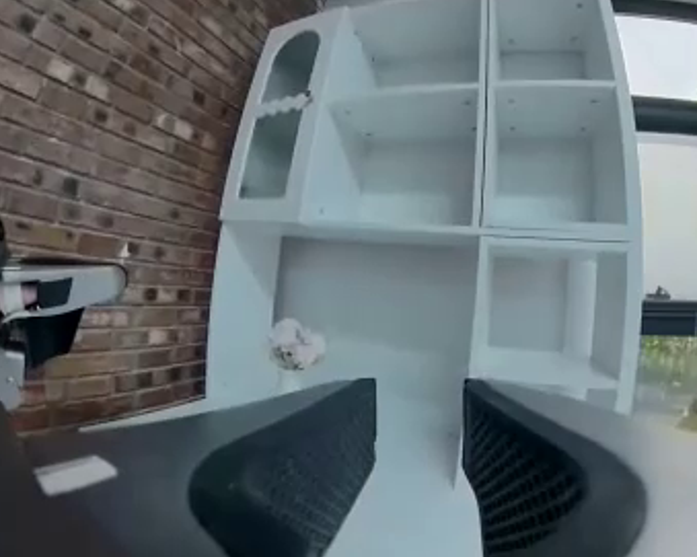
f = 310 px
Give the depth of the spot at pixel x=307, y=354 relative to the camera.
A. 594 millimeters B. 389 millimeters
A

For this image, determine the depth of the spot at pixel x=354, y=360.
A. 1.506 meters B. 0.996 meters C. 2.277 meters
B

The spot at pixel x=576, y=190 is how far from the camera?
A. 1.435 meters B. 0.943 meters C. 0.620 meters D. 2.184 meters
C

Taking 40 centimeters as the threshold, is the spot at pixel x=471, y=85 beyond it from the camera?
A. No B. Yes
B

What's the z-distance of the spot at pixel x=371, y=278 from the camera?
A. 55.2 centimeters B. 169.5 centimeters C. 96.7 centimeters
C

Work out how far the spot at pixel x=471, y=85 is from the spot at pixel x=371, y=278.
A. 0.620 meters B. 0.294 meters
A

